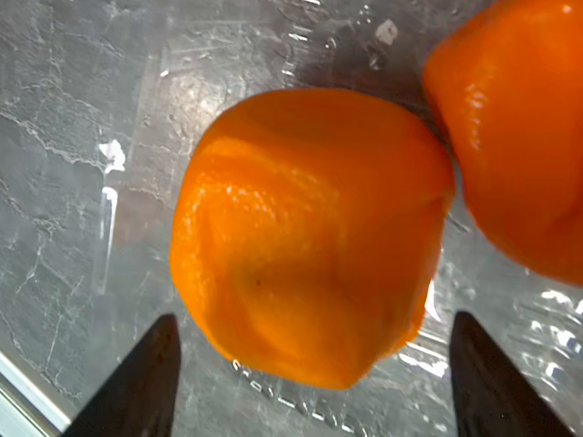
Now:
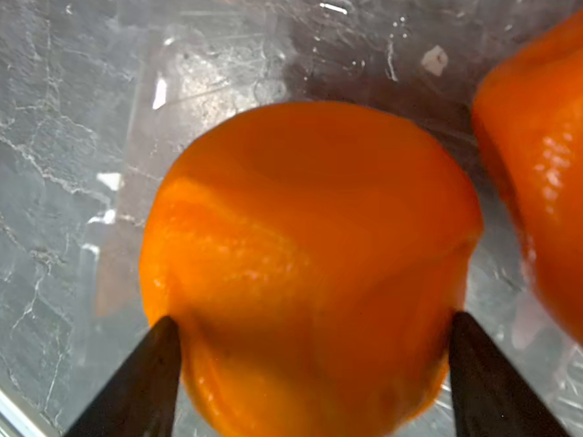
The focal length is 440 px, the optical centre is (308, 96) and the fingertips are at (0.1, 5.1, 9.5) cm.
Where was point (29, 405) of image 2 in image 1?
[31, 367]
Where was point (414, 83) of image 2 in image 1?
[371, 52]
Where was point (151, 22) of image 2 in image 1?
[143, 6]
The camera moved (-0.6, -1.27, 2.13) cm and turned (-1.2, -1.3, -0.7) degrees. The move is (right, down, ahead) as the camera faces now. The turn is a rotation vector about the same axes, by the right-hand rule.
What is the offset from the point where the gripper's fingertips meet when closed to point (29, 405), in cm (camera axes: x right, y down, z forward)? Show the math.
In image 1: (31, 367)
Lens distortion: small
Corrected for the turn = (31, 367) rotated by (1.2, 1.3, 0.7) degrees = (45, 348)
Disparity in y = 348 - 405 = -57 px
Pixels from centre = 348 - 96 = 252 px
Depth = (focal length * move down - pixels from centre * move ahead) / disparity = (440 * (-1.27) - 252 * 2.13) / (-57) = (-558.8 - 536.76) / (-57) = -1095.56 / (-57) = 19.2 cm
Right of the camera: about -12.2 cm
Down from the camera: about 12.6 cm
From the fingertips = (right, down, depth) - fingertips = (-12.2, 12.6, 19.2) - (0.1, 5.1, 9.5) = (-12.3, 7.5, 9.7) cm
Would the fingertips close on that exact spot? no
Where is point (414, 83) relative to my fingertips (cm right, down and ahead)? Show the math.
In image 1: (371, 52)
Lens distortion: small, but non-square pixels can throw off triangulation
Depth: about 12.6 cm
Right of the camera = (x - centre x) * depth / focal length = (414 - 308) * 12.6 / 440 = 3.0 cm
Down from the camera = (y - centre y) * depth / focal length = (83 - 96) * 12.6 / 440 = -0.4 cm
From the fingertips = (right, down, depth) - fingertips = (3.0, -0.4, 12.6) - (0.1, 5.1, 9.5) = (2.9, -5.5, 3.1) cm
Would the fingertips close on that exact spot? no
